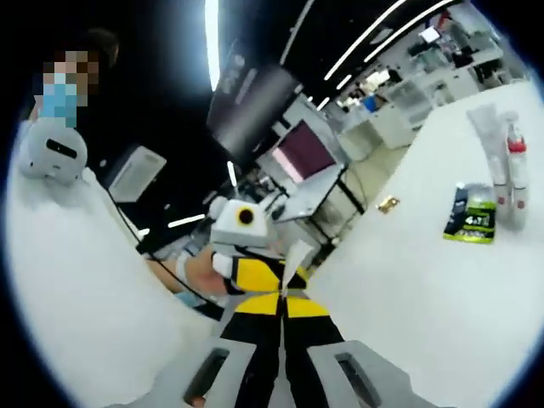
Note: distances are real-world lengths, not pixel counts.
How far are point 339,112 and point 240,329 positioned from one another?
541.0 centimetres

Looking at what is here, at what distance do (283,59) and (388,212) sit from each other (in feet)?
11.375

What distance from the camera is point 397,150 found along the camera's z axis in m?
2.370

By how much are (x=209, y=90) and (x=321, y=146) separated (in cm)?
258.8

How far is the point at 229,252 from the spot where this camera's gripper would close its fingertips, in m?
0.109

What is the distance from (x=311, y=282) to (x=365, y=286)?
18.5 centimetres

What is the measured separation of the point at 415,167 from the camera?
18.74 inches

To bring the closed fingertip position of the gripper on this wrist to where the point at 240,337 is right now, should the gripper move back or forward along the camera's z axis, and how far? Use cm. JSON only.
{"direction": "back", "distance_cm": 6.8}

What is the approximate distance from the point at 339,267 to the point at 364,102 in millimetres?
2929

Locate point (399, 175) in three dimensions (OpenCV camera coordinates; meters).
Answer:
(0.407, -0.131, 0.528)

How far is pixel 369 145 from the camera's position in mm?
3083

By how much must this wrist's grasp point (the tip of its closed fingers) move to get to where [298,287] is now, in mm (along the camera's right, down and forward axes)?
(2, 12, 24)

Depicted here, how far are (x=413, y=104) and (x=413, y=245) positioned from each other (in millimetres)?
1835

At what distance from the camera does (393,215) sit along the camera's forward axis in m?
0.418

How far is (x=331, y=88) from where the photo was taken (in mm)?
4177

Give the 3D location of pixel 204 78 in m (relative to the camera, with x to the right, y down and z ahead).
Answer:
(-1.127, -1.914, 1.849)

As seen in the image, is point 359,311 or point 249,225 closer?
point 249,225

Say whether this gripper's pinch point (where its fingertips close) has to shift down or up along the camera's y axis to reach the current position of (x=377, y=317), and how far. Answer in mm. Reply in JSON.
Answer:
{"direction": "down", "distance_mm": 124}

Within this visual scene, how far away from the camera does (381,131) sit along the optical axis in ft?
7.584

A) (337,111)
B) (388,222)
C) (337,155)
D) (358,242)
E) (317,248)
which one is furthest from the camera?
(337,111)

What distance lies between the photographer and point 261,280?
0.144 metres

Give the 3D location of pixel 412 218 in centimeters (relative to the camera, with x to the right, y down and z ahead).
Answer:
(30.4, 1.4, 34.6)

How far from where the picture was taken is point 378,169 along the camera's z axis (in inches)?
95.99

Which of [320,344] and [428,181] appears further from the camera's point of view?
[428,181]

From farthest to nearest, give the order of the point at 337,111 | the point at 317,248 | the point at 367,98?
the point at 337,111 > the point at 367,98 > the point at 317,248

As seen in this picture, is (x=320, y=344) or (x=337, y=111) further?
(x=337, y=111)

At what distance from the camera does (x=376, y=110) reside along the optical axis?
2214 millimetres
